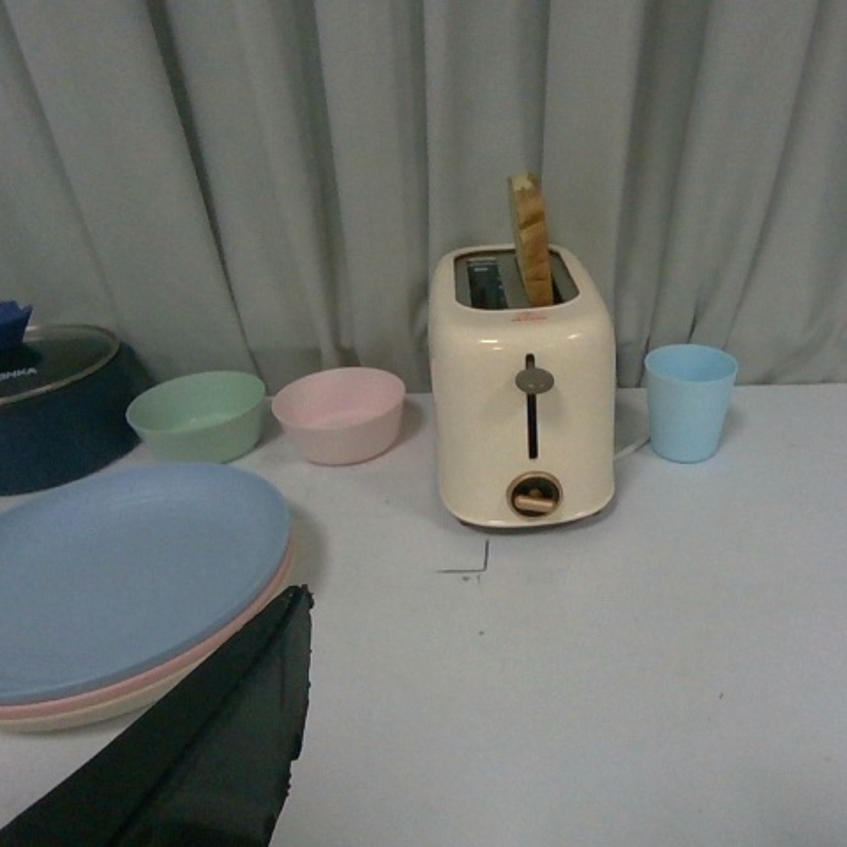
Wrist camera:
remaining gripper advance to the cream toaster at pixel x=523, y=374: 32.0cm.
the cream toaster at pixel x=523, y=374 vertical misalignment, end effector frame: 11.9cm down.
